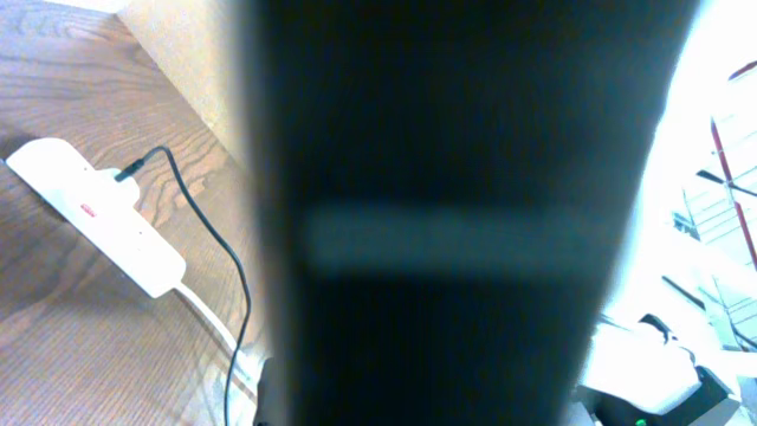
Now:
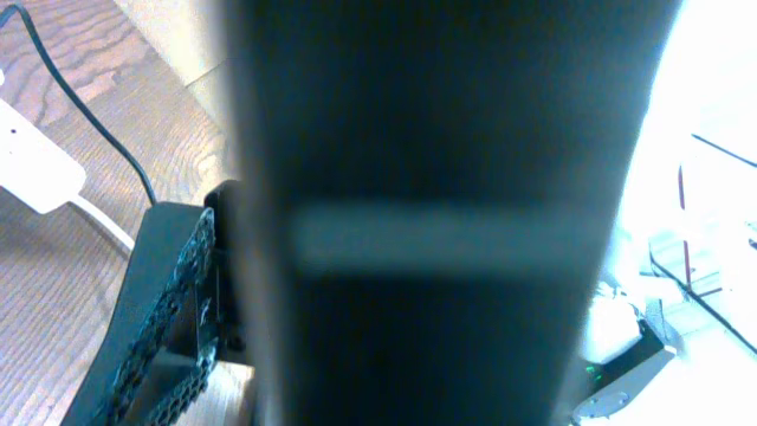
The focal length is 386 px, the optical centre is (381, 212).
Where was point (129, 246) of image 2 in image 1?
[214, 324]
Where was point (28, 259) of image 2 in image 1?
[144, 335]
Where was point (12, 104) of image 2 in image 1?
[138, 211]
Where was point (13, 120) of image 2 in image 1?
[140, 223]
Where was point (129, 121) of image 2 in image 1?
[214, 217]
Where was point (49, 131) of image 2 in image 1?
[160, 231]
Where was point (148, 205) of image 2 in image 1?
[227, 288]
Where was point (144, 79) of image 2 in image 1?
[225, 181]
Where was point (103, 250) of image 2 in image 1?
[194, 328]
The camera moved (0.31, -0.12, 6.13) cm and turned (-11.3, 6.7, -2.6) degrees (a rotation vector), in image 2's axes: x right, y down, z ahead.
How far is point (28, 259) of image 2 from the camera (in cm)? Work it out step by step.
In image 1: (144, 335)
Lens distortion: small
Without the rotation = (144, 335) rotated by (11.3, -6.7, 2.6) degrees = (84, 250)
Disparity in x = 84 - 28 = 56 px
Pixels from centre = 84 - 381 = -297 px
Depth = (focal length · move right - pixels from centre · move ahead) / disparity = (386 · 0.31 - (-297) · 6.13) / 56 = (119.66 - (-1820.61)) / 56 = 1940.27 / 56 = 34.6 cm
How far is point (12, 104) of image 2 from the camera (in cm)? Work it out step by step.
In image 1: (138, 211)
Lens distortion: small
Without the rotation = (138, 211) rotated by (11.3, -6.7, 2.6) degrees = (65, 117)
Disparity in x = 65 - 12 = 53 px
Pixels from centre = 65 - 381 = -316 px
Depth = (focal length · move right - pixels from centre · move ahead) / disparity = (386 · 0.31 - (-316) · 6.13) / 53 = (119.66 - (-1937.08)) / 53 = 2056.74 / 53 = 38.8 cm
